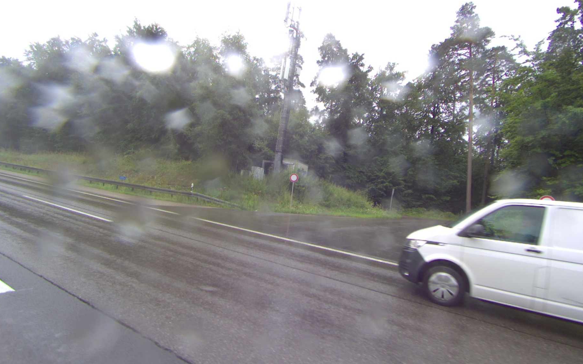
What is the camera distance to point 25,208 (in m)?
9.67

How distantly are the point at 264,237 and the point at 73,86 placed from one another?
147 feet

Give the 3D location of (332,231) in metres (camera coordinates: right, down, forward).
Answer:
(1.84, 2.14, 14.18)

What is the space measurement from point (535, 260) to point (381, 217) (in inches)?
912

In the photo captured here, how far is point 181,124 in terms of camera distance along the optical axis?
99.8 ft

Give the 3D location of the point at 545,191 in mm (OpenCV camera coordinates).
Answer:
(13034, 477, 16089)

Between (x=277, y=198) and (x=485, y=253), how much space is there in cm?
1986

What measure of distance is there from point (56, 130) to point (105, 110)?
12436 millimetres

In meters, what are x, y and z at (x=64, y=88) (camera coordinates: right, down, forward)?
(-30.44, -12.10, 43.30)

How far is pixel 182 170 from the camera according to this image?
25371mm

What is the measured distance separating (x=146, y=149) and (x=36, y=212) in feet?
91.5

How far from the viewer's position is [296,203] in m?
23.8

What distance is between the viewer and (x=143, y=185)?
22.6 meters

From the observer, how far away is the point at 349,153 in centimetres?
4766

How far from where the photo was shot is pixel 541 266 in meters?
4.62

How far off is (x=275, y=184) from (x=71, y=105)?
33570 mm

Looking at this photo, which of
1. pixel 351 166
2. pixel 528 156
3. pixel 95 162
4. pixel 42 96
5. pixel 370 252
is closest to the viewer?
pixel 370 252

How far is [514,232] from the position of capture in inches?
190

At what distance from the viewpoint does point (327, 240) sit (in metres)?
11.3

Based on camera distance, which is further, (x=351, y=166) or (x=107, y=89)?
(x=351, y=166)

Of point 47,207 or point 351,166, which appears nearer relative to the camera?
point 47,207

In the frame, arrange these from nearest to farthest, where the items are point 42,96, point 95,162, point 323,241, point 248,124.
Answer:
point 323,241 < point 248,124 < point 95,162 < point 42,96

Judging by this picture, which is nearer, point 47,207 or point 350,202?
point 47,207
